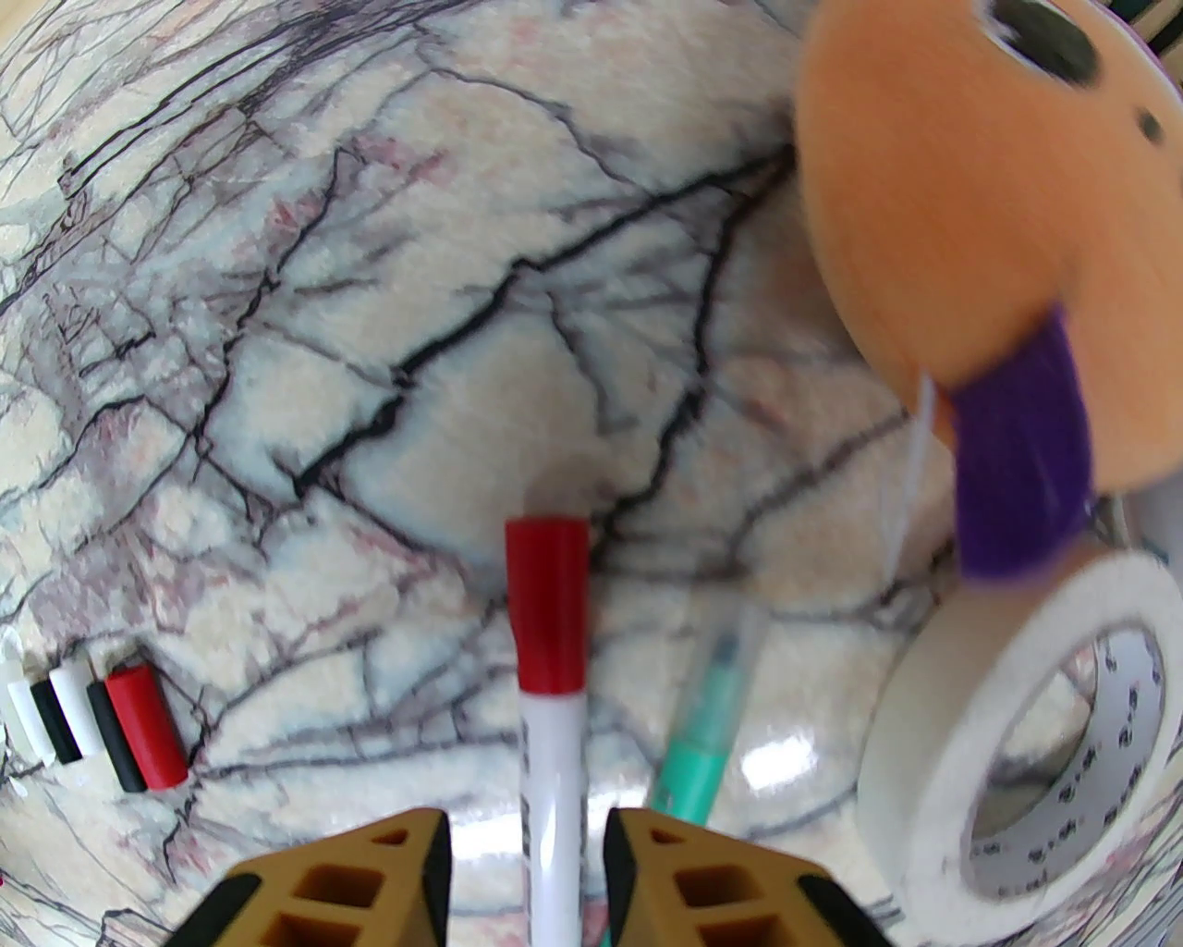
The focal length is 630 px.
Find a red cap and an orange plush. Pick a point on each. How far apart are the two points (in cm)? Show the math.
Red cap: pixel (548, 547), depth ≈ 12.8 cm
Orange plush: pixel (992, 153), depth ≈ 5.4 cm
Difference in the image plane ≈ 8.1 cm
Depth difference = 12.8 - 5.4 = 7.4 cm
Distance = √(difference in the image plane² + depth difference²) = √(8.1² + 7.4²) = 11.0 cm
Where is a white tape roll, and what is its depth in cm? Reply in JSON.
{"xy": [992, 649], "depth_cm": 9.9}
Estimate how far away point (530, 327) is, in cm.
14.1
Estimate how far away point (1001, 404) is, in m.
0.065
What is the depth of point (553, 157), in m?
0.140
